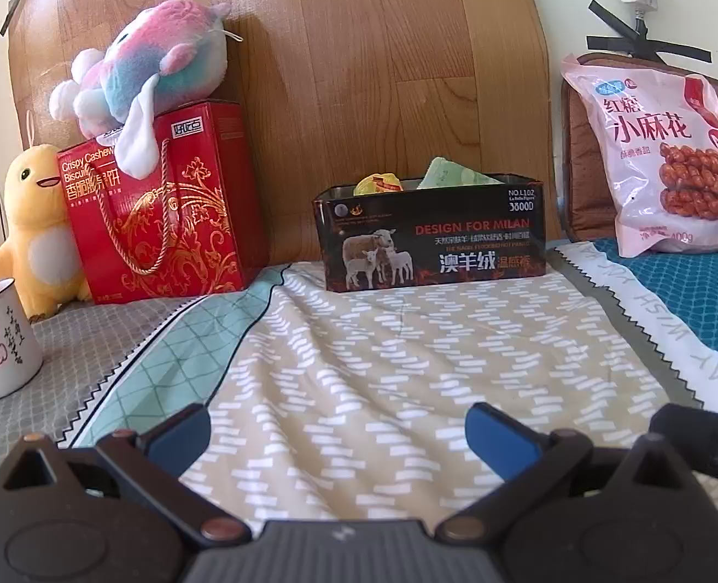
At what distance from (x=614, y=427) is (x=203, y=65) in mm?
430

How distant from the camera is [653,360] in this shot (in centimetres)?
19.6

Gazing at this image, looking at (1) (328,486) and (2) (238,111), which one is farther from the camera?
(2) (238,111)

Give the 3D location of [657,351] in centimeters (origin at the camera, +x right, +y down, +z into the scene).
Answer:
(18.8, 3.5, 20.3)

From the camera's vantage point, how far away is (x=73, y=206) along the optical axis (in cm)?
37.7

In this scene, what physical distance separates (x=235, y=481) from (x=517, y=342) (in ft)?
0.602

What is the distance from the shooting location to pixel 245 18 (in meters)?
0.389

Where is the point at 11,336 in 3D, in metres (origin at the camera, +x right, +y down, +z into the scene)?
(-0.297, 0.034, 0.252)

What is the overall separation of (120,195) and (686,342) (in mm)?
515

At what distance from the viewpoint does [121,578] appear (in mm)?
39

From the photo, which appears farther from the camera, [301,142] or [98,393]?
[301,142]

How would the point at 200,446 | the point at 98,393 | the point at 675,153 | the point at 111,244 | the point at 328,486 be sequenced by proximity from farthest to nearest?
1. the point at 111,244
2. the point at 675,153
3. the point at 98,393
4. the point at 328,486
5. the point at 200,446

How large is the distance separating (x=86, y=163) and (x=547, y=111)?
20.59 inches

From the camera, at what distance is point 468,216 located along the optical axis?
33.0 cm

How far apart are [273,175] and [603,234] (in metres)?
0.406

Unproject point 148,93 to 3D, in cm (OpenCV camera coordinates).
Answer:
(-18.4, -17.8, 29.5)

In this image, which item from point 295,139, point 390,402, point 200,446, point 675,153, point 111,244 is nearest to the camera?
point 200,446

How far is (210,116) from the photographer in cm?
34.3

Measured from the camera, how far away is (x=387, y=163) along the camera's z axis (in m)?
0.458

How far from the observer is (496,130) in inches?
16.81

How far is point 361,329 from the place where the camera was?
29.0 cm

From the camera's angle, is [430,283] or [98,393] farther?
[430,283]

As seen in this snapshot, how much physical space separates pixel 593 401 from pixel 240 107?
0.436m
